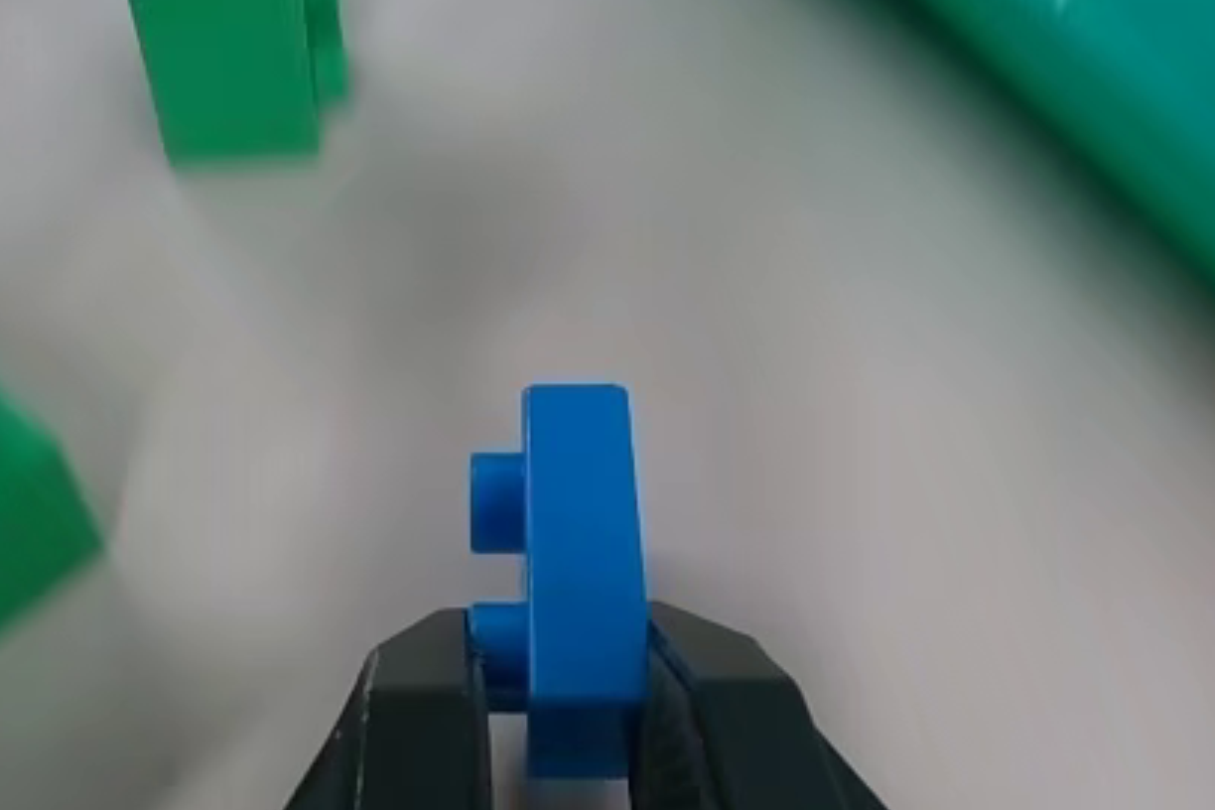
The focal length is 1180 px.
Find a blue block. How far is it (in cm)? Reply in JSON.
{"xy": [564, 650], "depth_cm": 8.7}
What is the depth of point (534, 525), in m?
0.092
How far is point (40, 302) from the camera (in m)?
0.134
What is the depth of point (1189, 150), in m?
0.113
